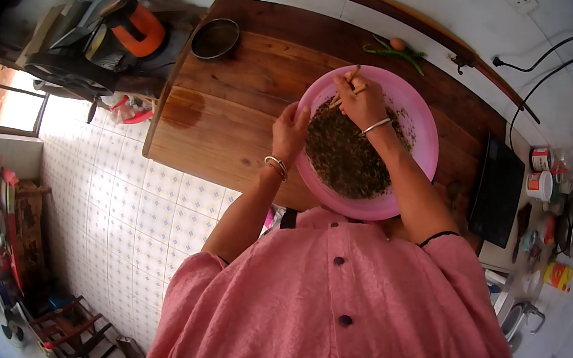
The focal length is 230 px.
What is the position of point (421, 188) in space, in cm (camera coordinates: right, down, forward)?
(20.2, 1.2, 29.6)

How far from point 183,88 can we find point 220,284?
1.861ft

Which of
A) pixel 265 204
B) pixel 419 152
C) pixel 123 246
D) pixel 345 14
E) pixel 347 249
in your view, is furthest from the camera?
pixel 123 246

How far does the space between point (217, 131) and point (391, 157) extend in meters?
0.45

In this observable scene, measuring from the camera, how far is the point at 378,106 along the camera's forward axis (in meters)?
0.33

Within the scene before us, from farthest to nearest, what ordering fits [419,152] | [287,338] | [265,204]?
[419,152] > [265,204] > [287,338]

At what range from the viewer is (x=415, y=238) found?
0.30m

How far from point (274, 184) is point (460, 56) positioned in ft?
2.15

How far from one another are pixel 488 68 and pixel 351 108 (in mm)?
572

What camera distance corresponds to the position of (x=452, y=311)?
151 mm

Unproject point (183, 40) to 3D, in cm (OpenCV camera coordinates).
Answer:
(-39.2, -51.7, 66.6)

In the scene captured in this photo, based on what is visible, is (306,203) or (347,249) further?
(306,203)

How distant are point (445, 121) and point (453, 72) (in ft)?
0.66

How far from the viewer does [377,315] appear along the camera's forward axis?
0.560ft

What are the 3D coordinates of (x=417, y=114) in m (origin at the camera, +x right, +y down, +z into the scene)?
(0.312, -0.160, 0.461)

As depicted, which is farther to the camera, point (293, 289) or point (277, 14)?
point (277, 14)

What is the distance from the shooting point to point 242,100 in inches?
22.70

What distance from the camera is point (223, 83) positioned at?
1.896 feet

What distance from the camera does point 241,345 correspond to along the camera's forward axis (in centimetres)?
16.2

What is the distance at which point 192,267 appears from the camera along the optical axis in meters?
0.29

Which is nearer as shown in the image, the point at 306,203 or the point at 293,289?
the point at 293,289

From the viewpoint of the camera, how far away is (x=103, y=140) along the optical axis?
4.511ft

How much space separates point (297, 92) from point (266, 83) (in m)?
0.09
